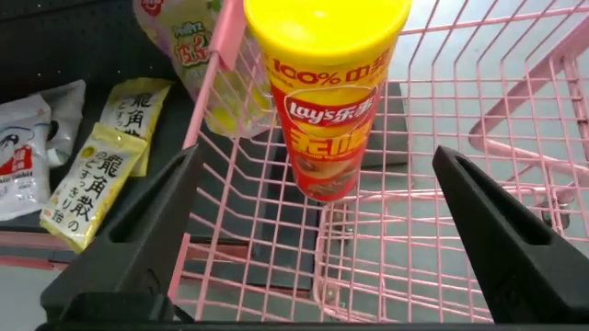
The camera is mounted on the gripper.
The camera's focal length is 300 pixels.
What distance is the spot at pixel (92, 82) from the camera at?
58.7 centimetres
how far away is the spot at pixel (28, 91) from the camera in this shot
64.3 centimetres
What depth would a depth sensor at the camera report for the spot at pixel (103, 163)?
48.6 centimetres
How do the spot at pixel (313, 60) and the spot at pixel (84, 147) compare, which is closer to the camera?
the spot at pixel (313, 60)
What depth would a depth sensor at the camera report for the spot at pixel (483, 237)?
8.7 centimetres
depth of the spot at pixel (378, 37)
11.0 centimetres
